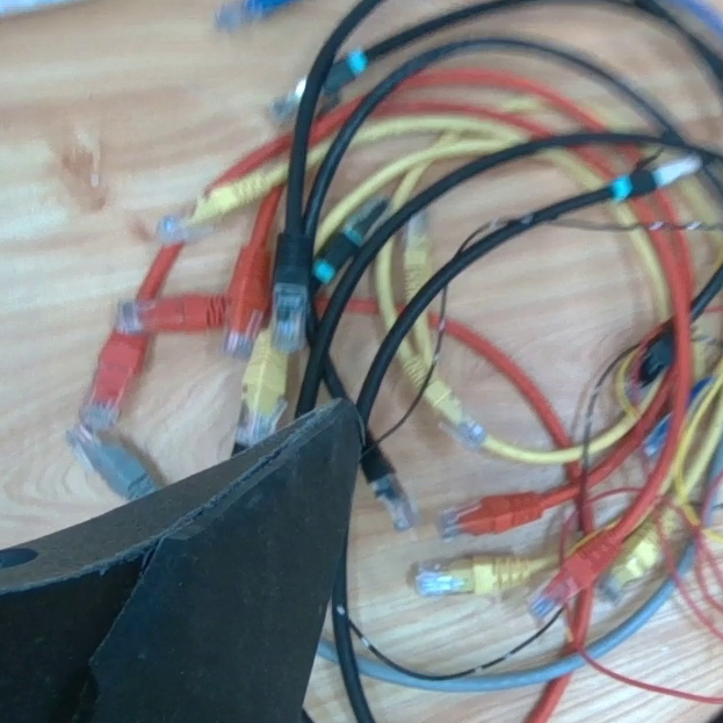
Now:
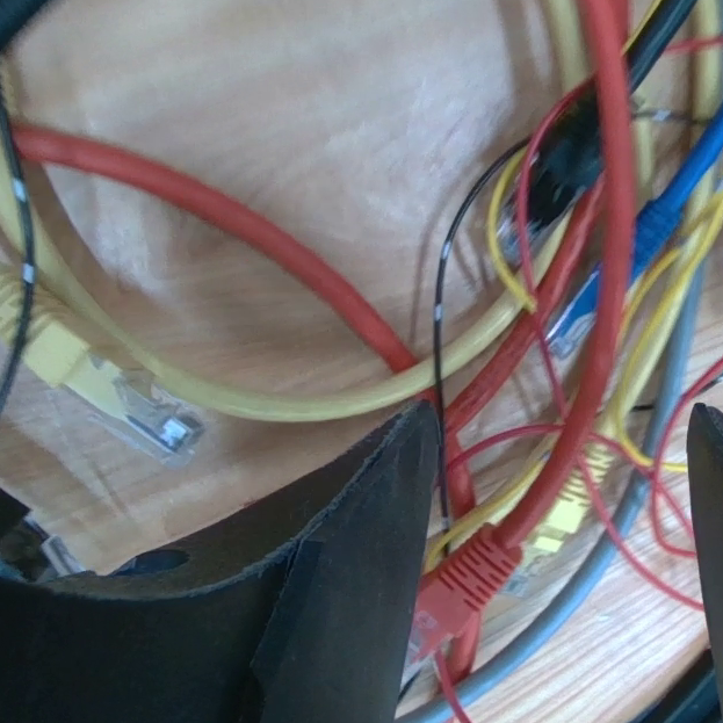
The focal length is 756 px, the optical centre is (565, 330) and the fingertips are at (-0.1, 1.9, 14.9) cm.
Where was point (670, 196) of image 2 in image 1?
[709, 381]
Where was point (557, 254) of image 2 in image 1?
[652, 401]
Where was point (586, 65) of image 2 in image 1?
[670, 312]
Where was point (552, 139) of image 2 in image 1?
[653, 342]
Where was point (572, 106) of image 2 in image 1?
[663, 329]
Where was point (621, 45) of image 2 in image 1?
[687, 303]
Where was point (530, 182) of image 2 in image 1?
[641, 363]
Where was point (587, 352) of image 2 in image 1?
[664, 453]
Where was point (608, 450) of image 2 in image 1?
[675, 517]
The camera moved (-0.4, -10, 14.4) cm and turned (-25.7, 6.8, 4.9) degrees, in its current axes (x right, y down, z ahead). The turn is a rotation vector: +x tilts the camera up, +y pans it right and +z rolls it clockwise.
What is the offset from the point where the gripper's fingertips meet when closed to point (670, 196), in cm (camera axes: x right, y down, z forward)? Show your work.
Same point in image 1: (709, 381)
Lens distortion: small
With the camera's turn undone = (709, 381) rotated by (25.7, -6.8, -4.9) degrees = (612, 19)
Shift in y = 19 - 196 = -177 px
Pixels from centre = 19 - 330 = -311 px
Depth = (focal length * move down - pixels from centre * move ahead) / shift = (756 * (-10) - (-311) * 14.4) / (-177) = (-7560 - (-4478.4)) / (-177) = -3081.6 / (-177) = 17.4 cm
Right of the camera = (x - centre x) * depth / focal length = (670 - 565) * 17.4 / 756 = 2.4 cm
Down from the camera = (y - centre y) * depth / focal length = (196 - 330) * 17.4 / 756 = -3.1 cm
From the fingertips = (right, down, depth) - fingertips = (2.4, -3.1, 17.4) - (-0.1, 1.9, 14.9) = (2.5, -5.0, 2.5) cm
Is that point where the fingertips would close? no
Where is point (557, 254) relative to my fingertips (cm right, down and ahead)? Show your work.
Same point in image 1: (652, 401)
Lens distortion: small
With the camera's turn undone = (652, 401) rotated by (25.7, -6.8, -4.9) degrees = (554, 46)
Shift in y = 46 - 254 = -208 px
Pixels from centre = 46 - 330 = -284 px
Depth = (focal length * move down - pixels from centre * move ahead) / shift = (756 * (-10) - (-284) * 14.4) / (-208) = (-7560 - (-4089.6)) / (-208) = -3470.4 / (-208) = 16.7 cm
Right of the camera = (x - centre x) * depth / focal length = (557 - 565) * 16.7 / 756 = -0.2 cm
Down from the camera = (y - centre y) * depth / focal length = (254 - 330) * 16.7 / 756 = -1.7 cm
From the fingertips = (right, down, depth) - fingertips = (-0.2, -1.7, 16.7) - (-0.1, 1.9, 14.9) = (-0.1, -3.6, 1.8) cm
Is that point where the fingertips would close? no
